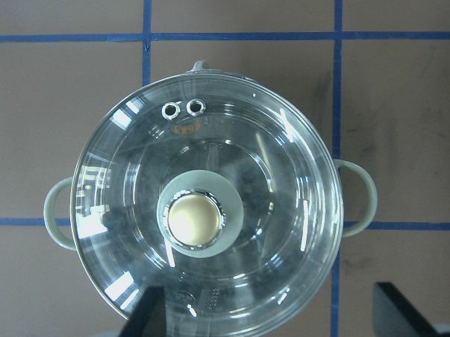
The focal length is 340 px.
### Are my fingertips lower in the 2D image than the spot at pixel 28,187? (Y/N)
Y.

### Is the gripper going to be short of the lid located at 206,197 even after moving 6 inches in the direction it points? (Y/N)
N.

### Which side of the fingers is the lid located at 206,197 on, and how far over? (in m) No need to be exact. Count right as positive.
-0.04

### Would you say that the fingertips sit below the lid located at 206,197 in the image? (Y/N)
Y.

